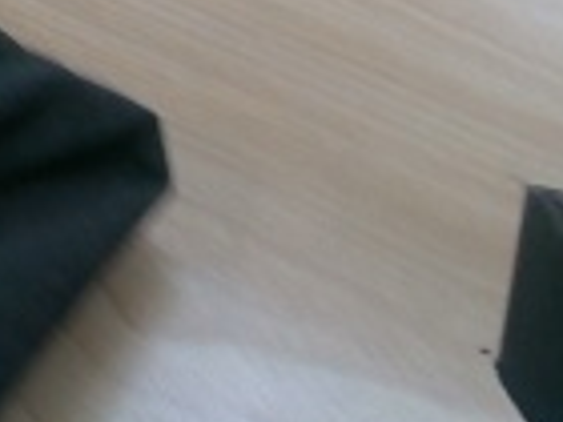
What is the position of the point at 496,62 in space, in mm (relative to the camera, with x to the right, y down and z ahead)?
(45, -33, 203)

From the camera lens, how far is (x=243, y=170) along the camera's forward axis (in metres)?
0.183

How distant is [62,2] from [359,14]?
6.9cm

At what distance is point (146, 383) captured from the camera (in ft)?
0.521

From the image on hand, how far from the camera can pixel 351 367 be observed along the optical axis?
0.544 ft

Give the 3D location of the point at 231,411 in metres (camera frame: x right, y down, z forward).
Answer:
(-0.009, 0.036, 0.159)

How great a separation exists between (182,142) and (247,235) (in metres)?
0.025

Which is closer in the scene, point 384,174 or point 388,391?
point 388,391

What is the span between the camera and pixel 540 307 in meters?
0.100

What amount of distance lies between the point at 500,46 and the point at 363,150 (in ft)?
0.140

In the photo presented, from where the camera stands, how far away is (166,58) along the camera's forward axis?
194 mm

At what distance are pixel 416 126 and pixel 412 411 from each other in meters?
0.061

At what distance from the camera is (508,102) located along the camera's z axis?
19.8cm

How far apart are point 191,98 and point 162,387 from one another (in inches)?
2.54

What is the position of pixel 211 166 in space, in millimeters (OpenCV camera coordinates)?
(-15, -9, 182)

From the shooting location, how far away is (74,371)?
158 millimetres

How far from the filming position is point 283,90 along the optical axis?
19.4cm

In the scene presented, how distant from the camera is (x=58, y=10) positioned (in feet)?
0.649

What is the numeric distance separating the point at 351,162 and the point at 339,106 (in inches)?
0.56
